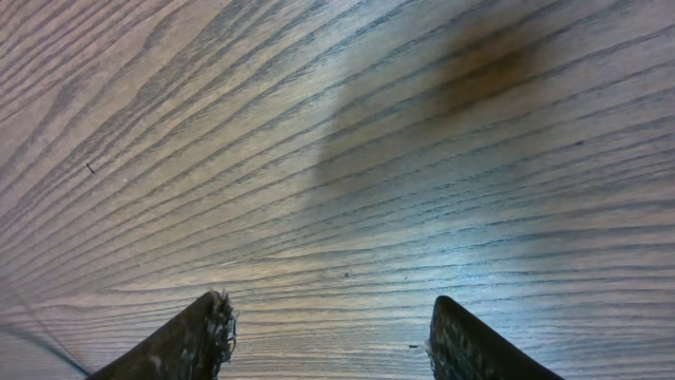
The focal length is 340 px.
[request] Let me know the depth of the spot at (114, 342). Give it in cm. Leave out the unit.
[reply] 27.0
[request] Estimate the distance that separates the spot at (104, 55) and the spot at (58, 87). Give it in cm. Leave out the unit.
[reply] 4.0
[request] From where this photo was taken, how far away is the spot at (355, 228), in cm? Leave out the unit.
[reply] 15.9
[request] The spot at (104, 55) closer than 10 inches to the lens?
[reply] Yes
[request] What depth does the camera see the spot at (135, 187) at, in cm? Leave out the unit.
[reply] 18.9
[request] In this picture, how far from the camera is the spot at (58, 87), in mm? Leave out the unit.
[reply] 175
